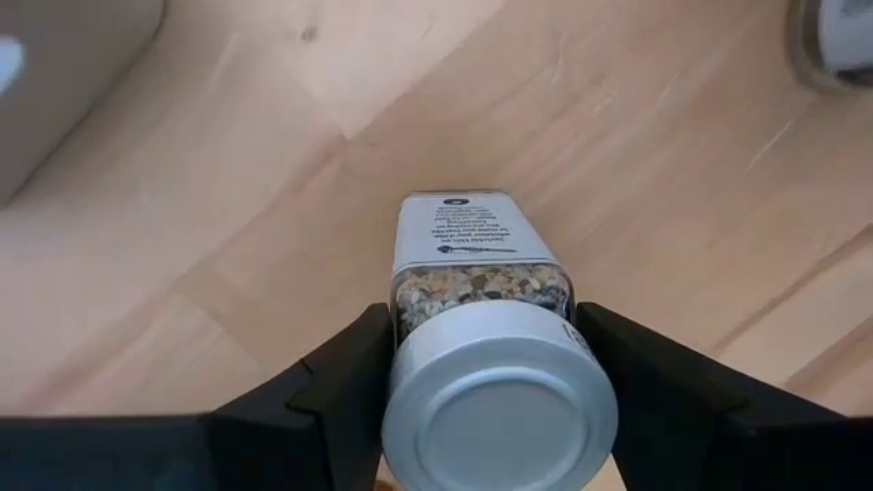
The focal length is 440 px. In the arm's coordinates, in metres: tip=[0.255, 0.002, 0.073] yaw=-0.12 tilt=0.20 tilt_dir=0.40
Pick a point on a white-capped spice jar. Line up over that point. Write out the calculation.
White-capped spice jar: at (480, 280)
Where the gripper would land: (481, 326)
Error right in the picture: about -0.004 m
Error up in the picture: about 0.016 m
Picture right, in the arm's axes = (cos(yaw), sin(yaw)) = (cos(-0.12), sin(-0.12)) = (0.993, -0.120)
Picture up, in the arm's axes = (-sin(yaw), cos(yaw)) = (0.120, 0.993)
Move = error right * picture right + error up * picture up = -0.004 * (0.993, -0.120) + 0.016 * (0.120, 0.993) = (-0.002, 0.016) m
New position = tip + move = (0.255, 0.002) + (-0.002, 0.016) = (0.253, 0.018) m
Length of the move = sqrt((-0.002)^2 + 0.016^2) = 0.016 m
Lined up already (within 0.02 m)? 0.016 < 0.02, so yes
